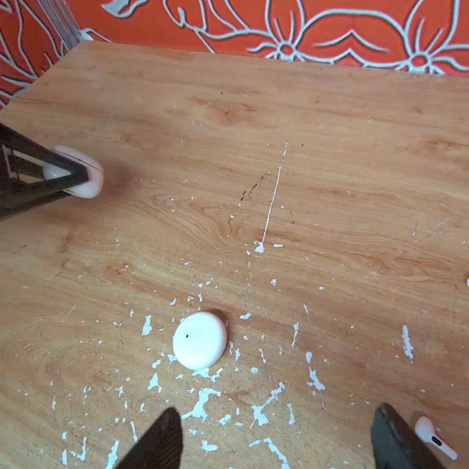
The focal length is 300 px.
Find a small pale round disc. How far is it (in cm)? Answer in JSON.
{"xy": [199, 341], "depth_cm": 26.9}
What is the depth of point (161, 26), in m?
0.597
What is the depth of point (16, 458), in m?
0.254
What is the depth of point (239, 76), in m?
0.524
